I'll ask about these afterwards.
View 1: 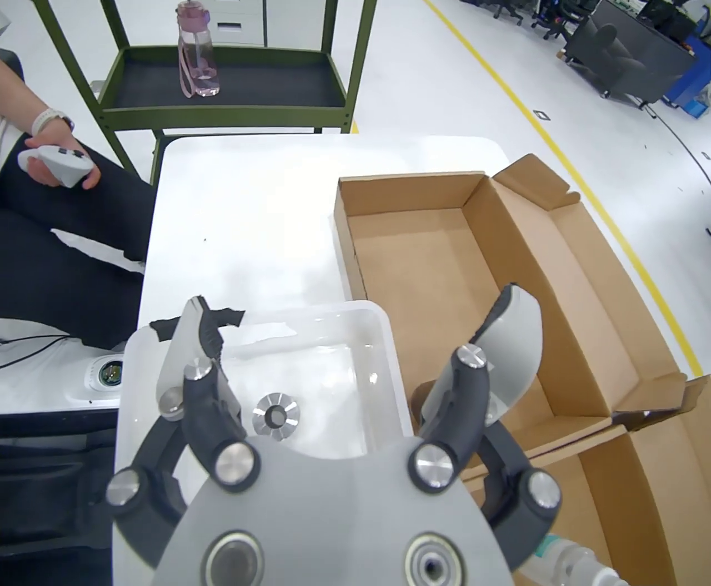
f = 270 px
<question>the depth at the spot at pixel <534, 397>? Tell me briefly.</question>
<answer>Looks like 29.2 cm.</answer>
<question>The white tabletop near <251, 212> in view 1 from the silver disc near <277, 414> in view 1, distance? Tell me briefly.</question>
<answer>26.5 cm</answer>
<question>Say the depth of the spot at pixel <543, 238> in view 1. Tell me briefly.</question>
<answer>35.5 cm from the camera.</answer>
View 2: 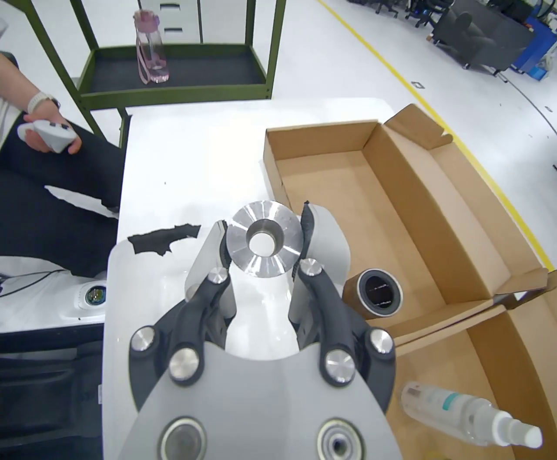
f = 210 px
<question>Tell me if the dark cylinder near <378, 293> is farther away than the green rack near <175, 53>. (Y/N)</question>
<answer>N</answer>
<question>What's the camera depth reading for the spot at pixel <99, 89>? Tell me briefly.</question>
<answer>The spot at pixel <99, 89> sits about 69.4 cm away.</answer>
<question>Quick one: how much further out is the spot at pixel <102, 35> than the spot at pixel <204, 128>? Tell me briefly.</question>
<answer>It's 122.2 cm farther away.</answer>
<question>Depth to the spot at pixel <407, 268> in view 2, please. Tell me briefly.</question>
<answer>About 30.2 cm.</answer>
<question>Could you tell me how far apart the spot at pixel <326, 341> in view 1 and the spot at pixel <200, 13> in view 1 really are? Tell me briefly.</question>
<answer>85.1 cm or so.</answer>
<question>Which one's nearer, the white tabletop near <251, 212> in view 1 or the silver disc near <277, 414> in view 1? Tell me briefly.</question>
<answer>It's the silver disc.</answer>
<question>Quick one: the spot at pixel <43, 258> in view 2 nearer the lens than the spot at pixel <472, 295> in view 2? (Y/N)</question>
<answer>N</answer>
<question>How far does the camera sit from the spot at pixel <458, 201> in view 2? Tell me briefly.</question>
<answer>Close to 36.5 cm.</answer>
